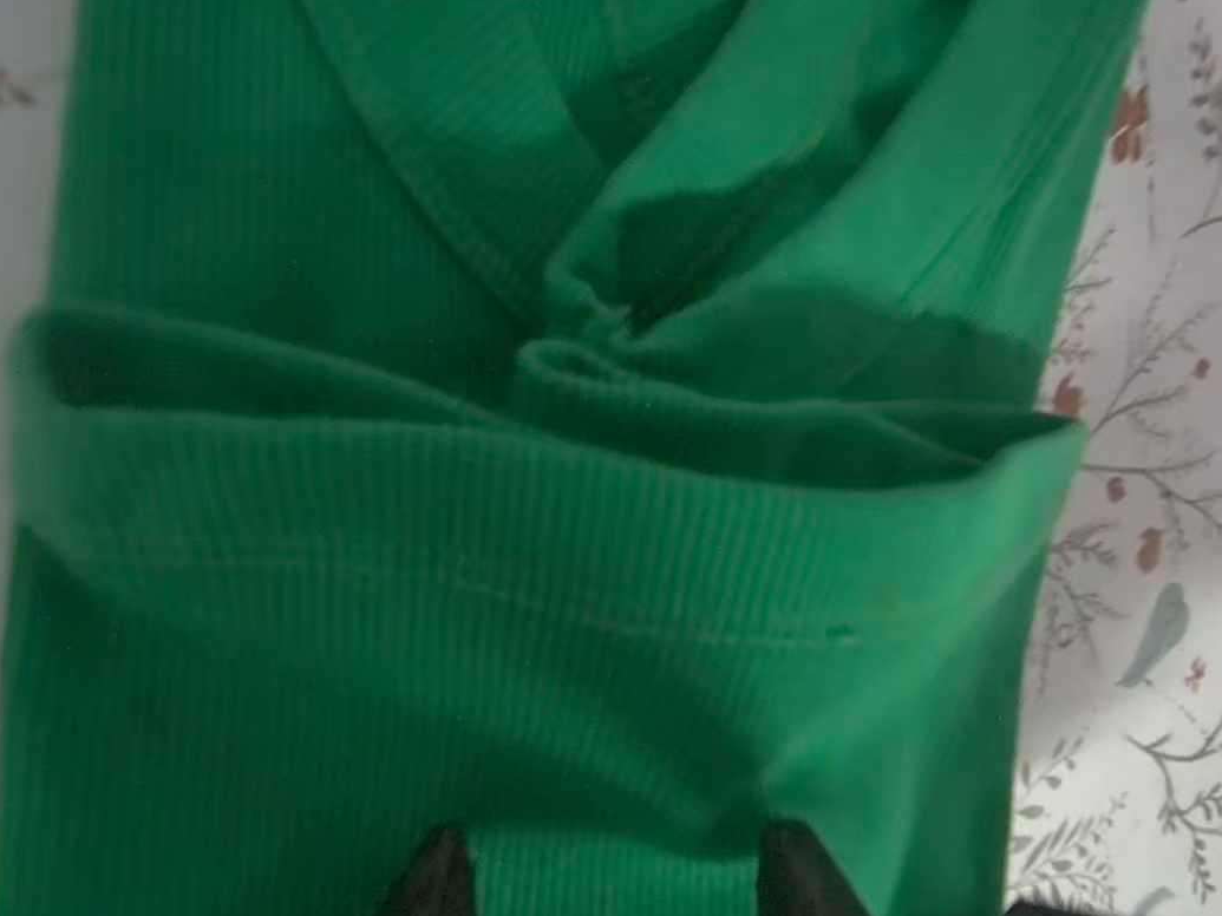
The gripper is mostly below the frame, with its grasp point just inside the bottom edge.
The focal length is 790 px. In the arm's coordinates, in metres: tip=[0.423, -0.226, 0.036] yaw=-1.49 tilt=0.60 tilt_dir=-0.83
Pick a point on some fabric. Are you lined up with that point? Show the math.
Fabric: pixel (602, 60)
Spot straight below the gripper: (580, 824)
Offset right in the image ≈ 0.009 m
Offset up in the image ≈ 0.093 m
Image right, in the arm's axes = (cos(yaw), sin(yaw)) = (cos(-1.49), sin(-1.49)) = (0.081, -0.997)
Image up, in the arm's axes = (-sin(yaw), cos(yaw)) = (0.997, 0.081)
Move = offset right × image right + offset up × image up = 0.009 × (0.081, -0.997) + 0.093 × (0.997, 0.081) = (0.093, -0.001) m
Goal = tip + move = (0.423, -0.226) + (0.093, -0.001) = (0.516, -0.227) m
Distance to move = √(0.093² + (-0.001)²) = 0.093 m
Lined up (within 0.02 m)? 0.093 ≥ 0.02, so no
